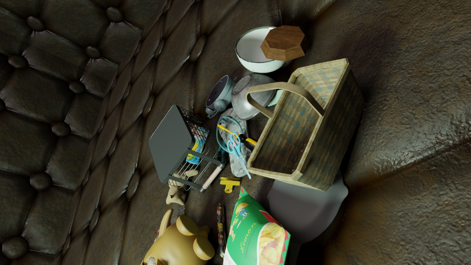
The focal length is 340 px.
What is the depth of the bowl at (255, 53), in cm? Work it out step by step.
Edge pixels: (253, 28), (265, 73)
Physical size parallel to the image plane ≈ 12.8 cm
Apparent size = sqrt((265 - 253)^2 + (73 - 28)^2) = 47 px
Depth = focal length * physical size / apparent size = 340 * 12.8 / 47 = 92.6 cm
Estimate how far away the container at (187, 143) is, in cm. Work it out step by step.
Edge pixels: (153, 131), (217, 176)
Physical size parallel to the image plane ≈ 23.2 cm
Apparent size = sqrt((217 - 153)^2 + (176 - 131)^2) = 78 px
Depth = focal length * physical size / apparent size = 340 * 23.2 / 78 = 101.1 cm
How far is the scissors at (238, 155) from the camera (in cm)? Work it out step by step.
Edge pixels: (229, 132), (242, 176)
Physical size parallel to the image plane ≈ 11.7 cm
Apparent size = sqrt((242 - 229)^2 + (176 - 132)^2) = 46 px
Depth = focal length * physical size / apparent size = 340 * 11.7 / 46 = 86.5 cm
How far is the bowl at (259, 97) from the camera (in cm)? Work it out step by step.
Edge pixels: (235, 113), (270, 77)
Physical size parallel to the image plane ≈ 13.8 cm
Apparent size = sqrt((270 - 235)^2 + (113 - 77)^2) = 50 px
Depth = focal length * physical size / apparent size = 340 * 13.8 / 50 = 93.8 cm
